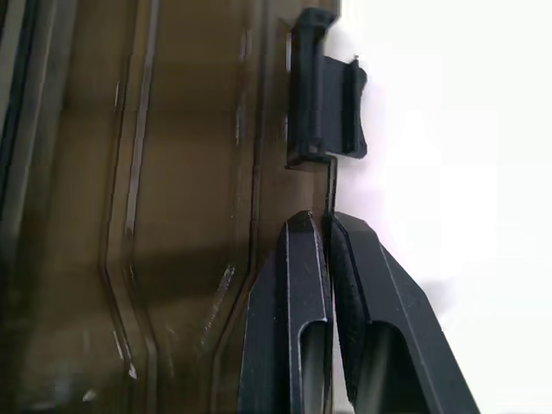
How far away from the viewer does the surface at <232, 102> sit? Spell it out.

Four inches.

Tell me the distance from the viewpoint to the black latch at <323, 113>. Spell it out.

Four inches.

am i right that the surface at <314, 29> is further from camera than the surface at <279, 310>

Yes.

Tell me: the surface at <346, 293> or the surface at <122, 116>, which is nearer the camera?

The surface at <346, 293>.

distance from the surface at <314, 29> to the black latch at <323, 113>? Spell it out.

One inch.

